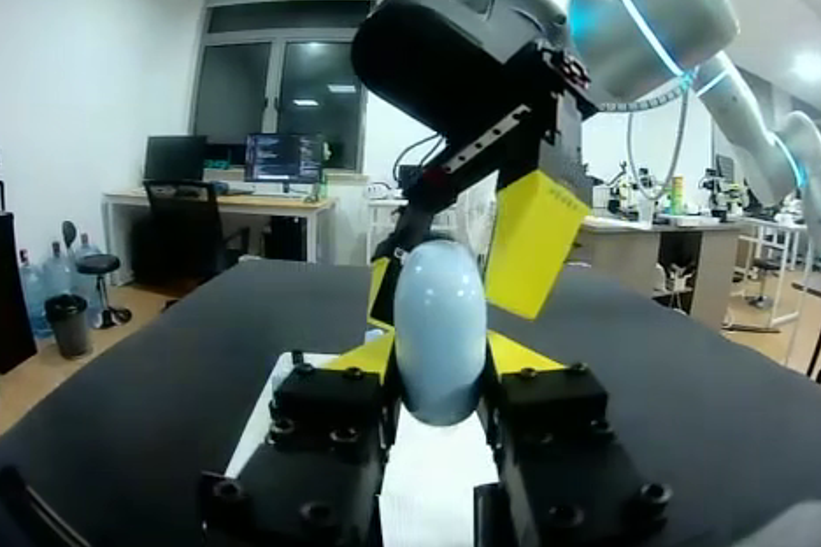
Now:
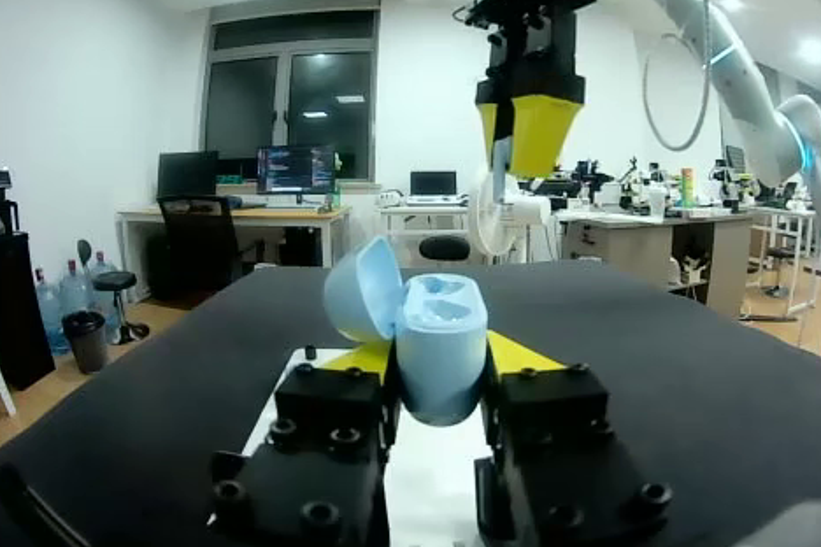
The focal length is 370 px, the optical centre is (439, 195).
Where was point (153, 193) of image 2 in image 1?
[140, 176]
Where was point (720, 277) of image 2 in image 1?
[705, 286]
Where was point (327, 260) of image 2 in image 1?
[312, 250]
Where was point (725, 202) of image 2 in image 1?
[713, 211]
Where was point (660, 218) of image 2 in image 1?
[648, 224]
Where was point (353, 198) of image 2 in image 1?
[340, 189]
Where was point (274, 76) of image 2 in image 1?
[267, 62]
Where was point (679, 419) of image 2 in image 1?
[671, 439]
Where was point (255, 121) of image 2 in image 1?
[245, 107]
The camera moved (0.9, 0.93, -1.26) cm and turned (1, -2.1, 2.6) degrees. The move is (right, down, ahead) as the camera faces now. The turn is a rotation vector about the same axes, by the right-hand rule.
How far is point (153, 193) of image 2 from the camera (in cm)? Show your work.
Same point in image 1: (140, 176)
Lens distortion: too large to triangulate
Depth by eye ≈ 221.3 cm
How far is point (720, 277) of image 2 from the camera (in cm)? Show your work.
Same point in image 1: (705, 286)
Lens distortion: too large to triangulate
Depth by eye ≈ 151.6 cm
